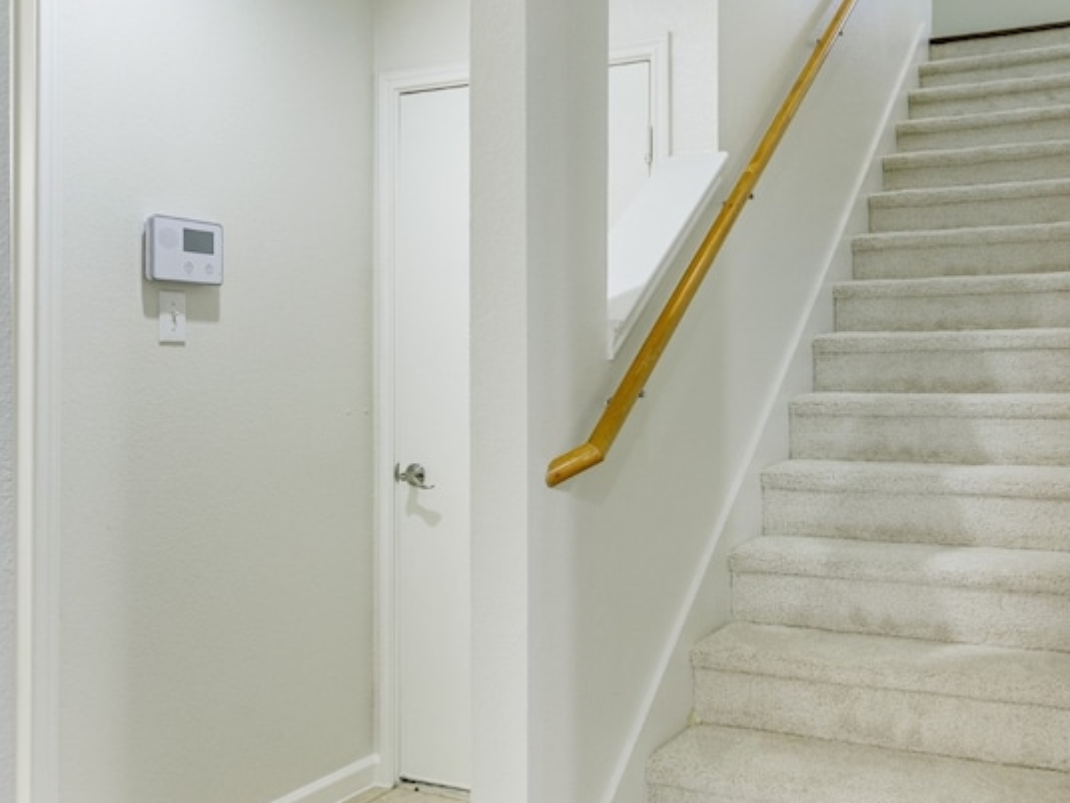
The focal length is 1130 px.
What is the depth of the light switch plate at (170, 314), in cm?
270.5
